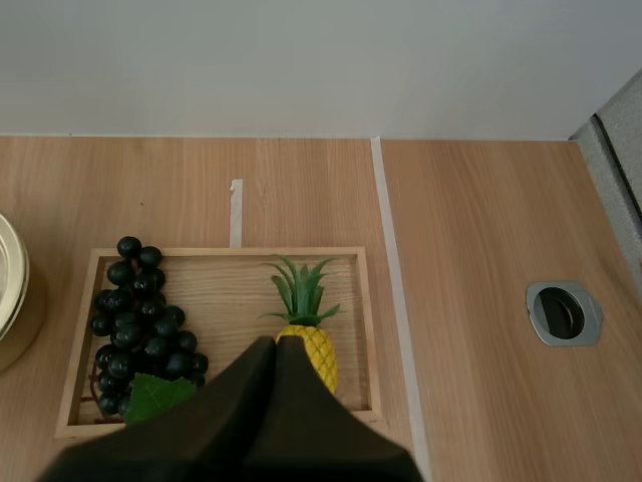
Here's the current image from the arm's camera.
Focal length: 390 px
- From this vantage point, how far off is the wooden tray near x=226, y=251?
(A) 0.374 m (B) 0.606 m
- A
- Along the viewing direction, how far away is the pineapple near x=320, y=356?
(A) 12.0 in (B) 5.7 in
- A
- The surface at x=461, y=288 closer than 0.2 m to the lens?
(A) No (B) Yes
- A
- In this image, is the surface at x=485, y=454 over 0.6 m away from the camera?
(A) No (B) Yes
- A
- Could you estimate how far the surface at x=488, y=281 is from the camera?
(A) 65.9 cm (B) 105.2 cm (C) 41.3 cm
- C
